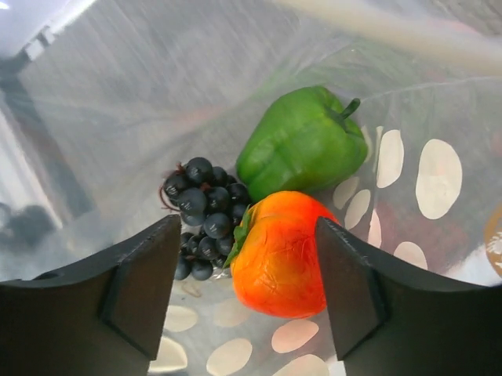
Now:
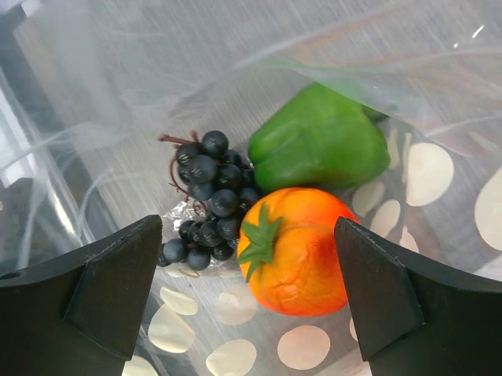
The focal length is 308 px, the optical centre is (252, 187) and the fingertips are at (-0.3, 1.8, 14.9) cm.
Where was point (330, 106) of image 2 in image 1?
[297, 117]
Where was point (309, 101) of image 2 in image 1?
[278, 116]
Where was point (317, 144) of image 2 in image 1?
[292, 153]
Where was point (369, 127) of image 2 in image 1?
[335, 128]
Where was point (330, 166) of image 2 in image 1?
[309, 170]
